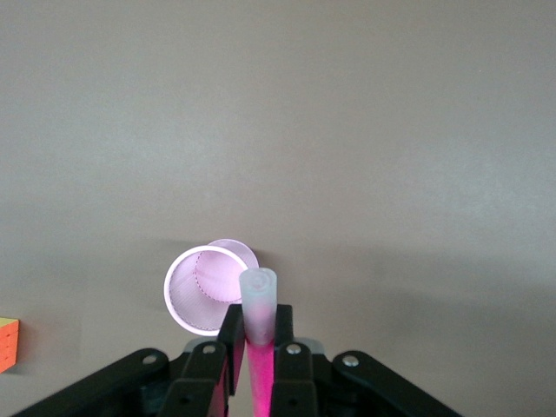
<question>quick q: the point at 29,181 under 60 centimetres from the cam? True or false?</question>
<answer>True</answer>
<question>Which object, the pink marker at 259,303 or the point at 360,377, has more distance to the camera?</question>
<answer>The pink marker at 259,303</answer>
<question>Please report the distance between the lens and the point at 306,184. Round it. Say it as you would aloud.</question>
<answer>Forty-two centimetres</answer>
<question>I'd like the distance from the camera to the point at 218,157. Round it. Say it as you would aloud.</question>
<answer>Forty-two centimetres</answer>
<question>does the point at 354,347 exceed 90 centimetres in distance from the camera
True or false?</question>
<answer>False</answer>
<question>Say whether the point at 543,229 is located less than 100 centimetres from the camera that shot this. True or false?</question>
<answer>True</answer>
<question>Is the point at 344,307 less than 70 centimetres away from where the picture was taken? True or false?</question>
<answer>True</answer>
